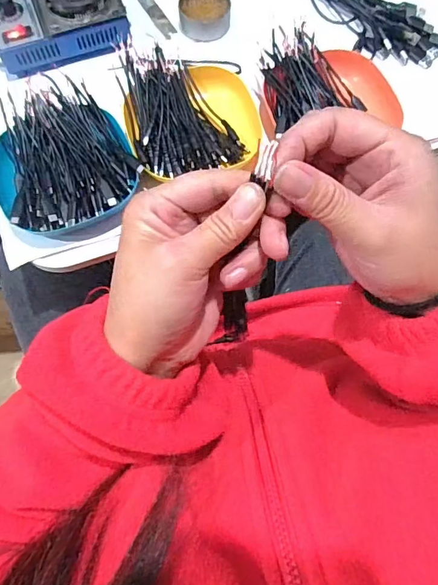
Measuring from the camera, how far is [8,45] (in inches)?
18.86

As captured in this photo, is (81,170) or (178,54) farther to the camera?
(178,54)

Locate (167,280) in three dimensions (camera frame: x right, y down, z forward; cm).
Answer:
(-2.5, -0.6, 21.4)

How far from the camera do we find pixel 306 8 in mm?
548

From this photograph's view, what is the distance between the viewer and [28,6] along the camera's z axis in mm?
494

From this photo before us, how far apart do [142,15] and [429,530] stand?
59.4cm

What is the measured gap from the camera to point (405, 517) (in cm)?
22.5

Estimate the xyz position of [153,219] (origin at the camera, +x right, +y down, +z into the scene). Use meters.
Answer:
(-0.034, -0.038, 0.230)

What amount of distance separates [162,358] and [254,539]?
3.88 inches

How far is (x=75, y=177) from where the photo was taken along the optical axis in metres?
0.442

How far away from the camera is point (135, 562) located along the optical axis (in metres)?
0.204

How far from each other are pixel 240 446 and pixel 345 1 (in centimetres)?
55.0

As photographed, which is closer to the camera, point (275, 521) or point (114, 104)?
point (275, 521)

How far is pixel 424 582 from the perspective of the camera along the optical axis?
0.653ft

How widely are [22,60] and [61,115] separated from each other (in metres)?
0.102

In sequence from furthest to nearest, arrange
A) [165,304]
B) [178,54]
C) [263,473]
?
[178,54], [263,473], [165,304]

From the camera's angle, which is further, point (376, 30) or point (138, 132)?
point (376, 30)

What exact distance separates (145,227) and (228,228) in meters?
0.043

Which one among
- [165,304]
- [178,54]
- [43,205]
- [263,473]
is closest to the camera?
[165,304]

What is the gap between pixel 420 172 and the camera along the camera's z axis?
212 mm

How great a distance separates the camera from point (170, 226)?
233mm

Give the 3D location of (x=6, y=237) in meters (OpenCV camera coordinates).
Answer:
(-0.212, -0.056, 0.444)

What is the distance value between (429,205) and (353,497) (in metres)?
0.153
